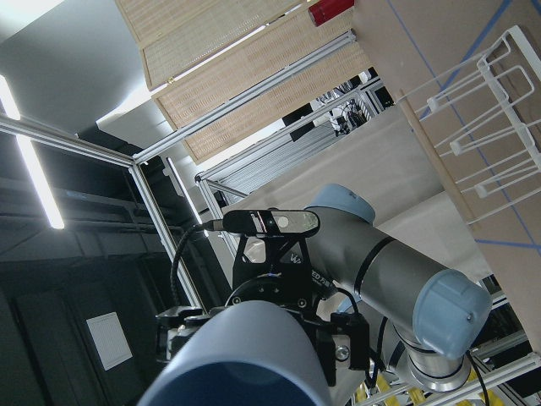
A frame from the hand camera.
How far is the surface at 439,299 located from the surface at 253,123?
1.60m.
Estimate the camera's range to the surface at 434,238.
1.76m.
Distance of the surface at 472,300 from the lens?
0.39m.
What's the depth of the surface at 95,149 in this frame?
1.23m.
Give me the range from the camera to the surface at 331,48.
1.31m.
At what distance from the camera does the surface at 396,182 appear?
1.84m.
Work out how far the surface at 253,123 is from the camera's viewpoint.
1.90m.
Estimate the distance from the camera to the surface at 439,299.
0.40m.
